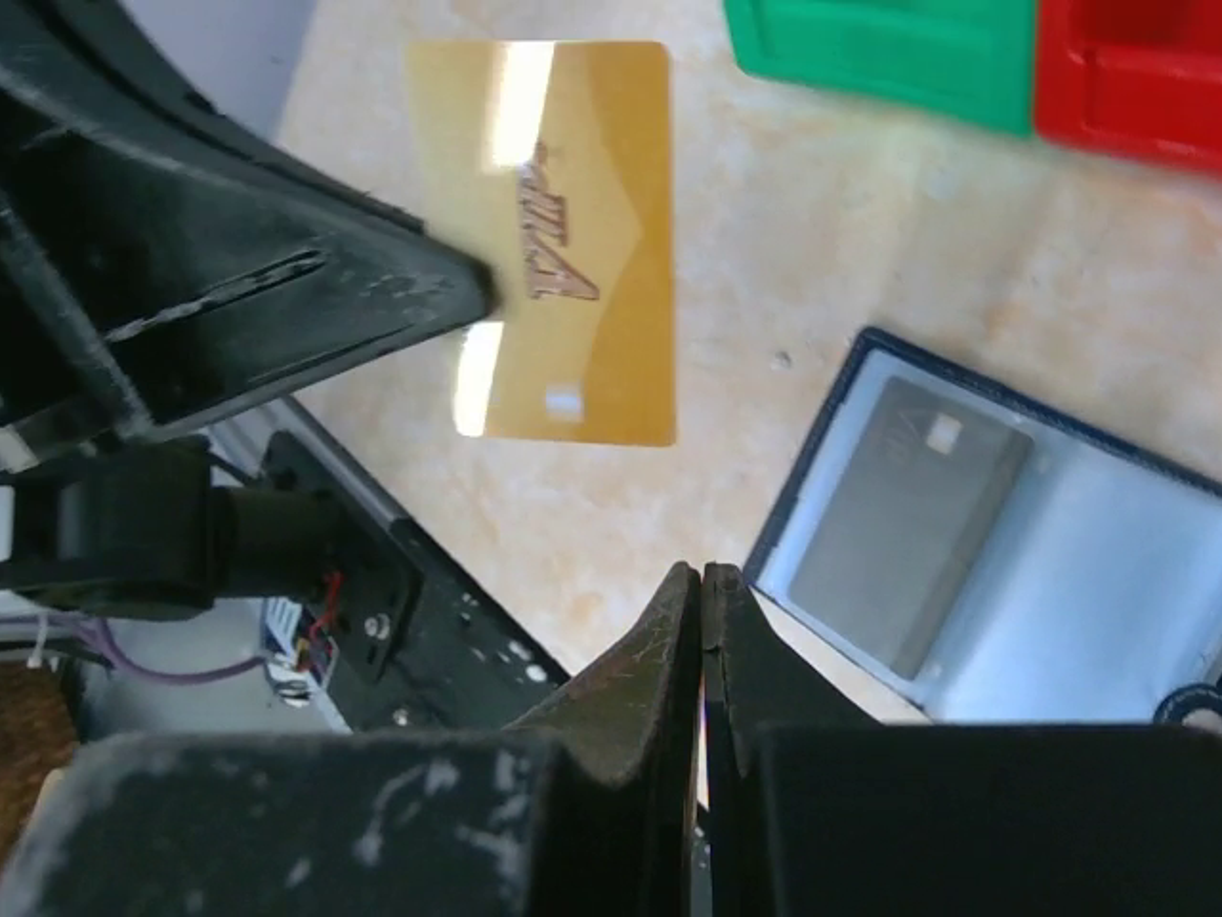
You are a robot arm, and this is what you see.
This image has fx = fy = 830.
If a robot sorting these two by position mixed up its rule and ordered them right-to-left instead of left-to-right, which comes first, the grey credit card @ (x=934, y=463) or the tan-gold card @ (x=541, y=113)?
the grey credit card
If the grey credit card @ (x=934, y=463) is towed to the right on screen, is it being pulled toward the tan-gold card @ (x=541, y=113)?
no
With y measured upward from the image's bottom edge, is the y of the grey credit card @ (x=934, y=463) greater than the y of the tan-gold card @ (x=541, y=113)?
no
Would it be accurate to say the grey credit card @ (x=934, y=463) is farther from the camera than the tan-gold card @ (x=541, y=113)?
yes
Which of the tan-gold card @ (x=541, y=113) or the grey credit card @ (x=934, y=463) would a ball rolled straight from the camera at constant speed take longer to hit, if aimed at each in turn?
the grey credit card
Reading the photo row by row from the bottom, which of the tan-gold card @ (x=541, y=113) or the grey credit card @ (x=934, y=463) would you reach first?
the grey credit card
